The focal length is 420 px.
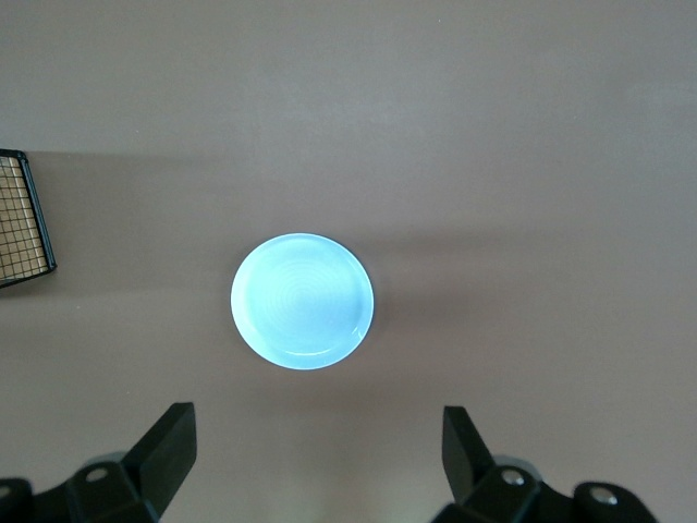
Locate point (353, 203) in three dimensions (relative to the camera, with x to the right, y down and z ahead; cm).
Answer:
(0.3, -7.6, 53.6)

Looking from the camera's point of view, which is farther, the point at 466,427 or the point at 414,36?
the point at 414,36

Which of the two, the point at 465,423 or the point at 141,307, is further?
the point at 141,307

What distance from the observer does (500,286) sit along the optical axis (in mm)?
554

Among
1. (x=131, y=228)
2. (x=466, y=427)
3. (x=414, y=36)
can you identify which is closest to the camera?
(x=466, y=427)

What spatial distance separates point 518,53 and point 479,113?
3.15 inches

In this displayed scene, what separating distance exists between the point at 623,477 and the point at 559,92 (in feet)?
1.809

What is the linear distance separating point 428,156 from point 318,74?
16.5 cm

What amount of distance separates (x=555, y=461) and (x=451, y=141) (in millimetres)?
481

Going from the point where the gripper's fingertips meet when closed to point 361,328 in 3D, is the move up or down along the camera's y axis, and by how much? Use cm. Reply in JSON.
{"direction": "down", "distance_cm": 2.7}

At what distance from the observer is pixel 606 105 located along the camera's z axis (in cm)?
50.3

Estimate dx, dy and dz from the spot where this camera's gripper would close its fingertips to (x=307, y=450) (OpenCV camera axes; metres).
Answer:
(-0.053, 0.214, 0.449)

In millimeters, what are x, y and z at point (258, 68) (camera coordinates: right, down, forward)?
(-111, -235, 504)

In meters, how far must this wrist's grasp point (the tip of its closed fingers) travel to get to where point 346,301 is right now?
0.398

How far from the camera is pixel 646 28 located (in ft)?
1.591

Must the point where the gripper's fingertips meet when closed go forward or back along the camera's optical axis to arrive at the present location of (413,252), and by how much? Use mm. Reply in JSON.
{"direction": "forward", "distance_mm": 383}

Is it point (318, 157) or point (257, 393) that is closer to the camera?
point (318, 157)

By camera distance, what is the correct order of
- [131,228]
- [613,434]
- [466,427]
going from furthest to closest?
1. [613,434]
2. [131,228]
3. [466,427]

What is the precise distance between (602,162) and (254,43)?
0.449m

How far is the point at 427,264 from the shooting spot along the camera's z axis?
550 millimetres

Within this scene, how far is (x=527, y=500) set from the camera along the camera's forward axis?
0.096m

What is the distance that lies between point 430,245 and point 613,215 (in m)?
0.234

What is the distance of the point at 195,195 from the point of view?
1.768ft

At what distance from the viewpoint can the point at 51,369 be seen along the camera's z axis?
595 mm

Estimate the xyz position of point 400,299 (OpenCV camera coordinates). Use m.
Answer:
(0.065, 0.048, 0.561)

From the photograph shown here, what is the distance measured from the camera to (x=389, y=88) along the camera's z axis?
0.506 metres

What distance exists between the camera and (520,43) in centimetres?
49.1
